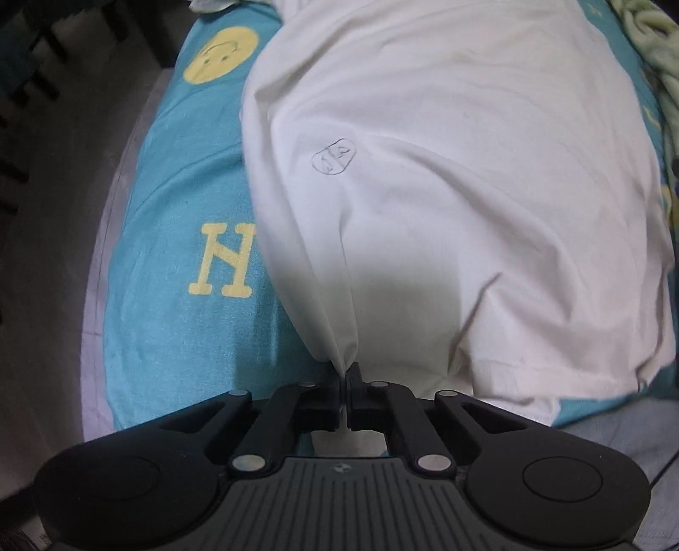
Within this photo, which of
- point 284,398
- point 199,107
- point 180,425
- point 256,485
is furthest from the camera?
point 199,107

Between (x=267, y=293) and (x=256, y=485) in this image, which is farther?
(x=267, y=293)

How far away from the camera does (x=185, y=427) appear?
0.243 feet

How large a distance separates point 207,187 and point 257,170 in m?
0.052

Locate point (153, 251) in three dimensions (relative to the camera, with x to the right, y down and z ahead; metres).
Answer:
(-0.117, -0.028, 0.170)

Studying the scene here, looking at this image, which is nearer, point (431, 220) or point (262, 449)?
point (262, 449)

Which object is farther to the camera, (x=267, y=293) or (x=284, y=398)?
(x=267, y=293)

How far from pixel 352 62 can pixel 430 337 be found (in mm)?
185

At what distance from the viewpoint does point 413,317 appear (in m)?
0.154

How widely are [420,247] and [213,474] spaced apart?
0.444 feet

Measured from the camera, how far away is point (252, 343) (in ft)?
0.559

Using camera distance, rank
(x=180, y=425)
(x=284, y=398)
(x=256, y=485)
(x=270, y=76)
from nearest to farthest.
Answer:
1. (x=256, y=485)
2. (x=180, y=425)
3. (x=284, y=398)
4. (x=270, y=76)

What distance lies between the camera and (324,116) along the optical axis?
6.43 inches

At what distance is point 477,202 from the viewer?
156 mm

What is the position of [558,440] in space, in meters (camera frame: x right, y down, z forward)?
(0.052, 0.035, 0.058)

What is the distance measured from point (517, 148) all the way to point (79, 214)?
0.880 metres

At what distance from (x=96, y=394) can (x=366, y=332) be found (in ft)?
2.241

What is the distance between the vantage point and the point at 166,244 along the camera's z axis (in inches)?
6.72

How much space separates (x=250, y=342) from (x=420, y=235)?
0.108m

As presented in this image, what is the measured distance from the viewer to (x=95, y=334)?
1.709 ft

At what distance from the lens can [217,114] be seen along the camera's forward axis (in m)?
0.181

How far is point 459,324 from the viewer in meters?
0.153

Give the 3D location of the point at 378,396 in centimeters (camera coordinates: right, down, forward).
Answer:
(1.2, 3.4, 10.4)
